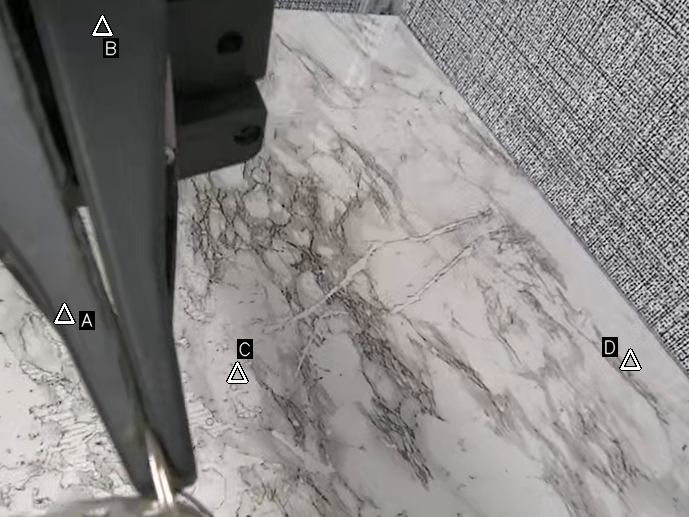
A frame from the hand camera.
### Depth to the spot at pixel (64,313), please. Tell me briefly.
About 3.7 inches from the camera.

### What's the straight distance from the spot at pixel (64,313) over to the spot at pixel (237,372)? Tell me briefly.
13.2 inches or so.

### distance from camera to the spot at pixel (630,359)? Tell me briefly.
Somewhere near 22.9 inches.

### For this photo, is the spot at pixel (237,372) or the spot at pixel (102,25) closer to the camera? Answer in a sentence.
That would be the spot at pixel (102,25).

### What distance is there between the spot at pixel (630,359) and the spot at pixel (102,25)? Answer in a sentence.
That's roughly 22.8 inches.

